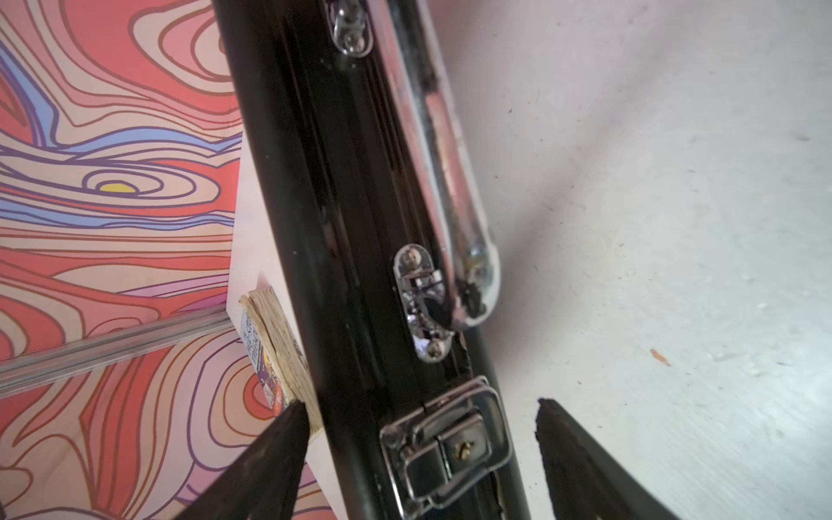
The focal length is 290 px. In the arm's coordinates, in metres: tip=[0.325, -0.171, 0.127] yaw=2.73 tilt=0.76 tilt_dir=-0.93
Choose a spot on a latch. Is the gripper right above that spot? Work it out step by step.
Latch: pixel (446, 445)
Spot straight below the gripper: (417, 420)
Error right in the picture: about 0.011 m
Error up in the picture: about -0.003 m
Picture right, in the arm's axes = (cos(yaw), sin(yaw)) = (cos(2.73), sin(2.73)) = (-0.916, 0.400)
Picture up, in the arm's axes = (-sin(yaw), cos(yaw)) = (-0.400, -0.916)
Move = error right * picture right + error up * picture up = 0.011 * (-0.916, 0.400) + (-0.003) * (-0.400, -0.916) = (-0.009, 0.007) m
Target = tip + move = (0.325, -0.171) + (-0.009, 0.007) = (0.316, -0.164) m
Distance to move = sqrt((-0.009)^2 + 0.007^2) = 0.011 m
Lined up (within 0.02 m)? 0.011 < 0.02, so yes
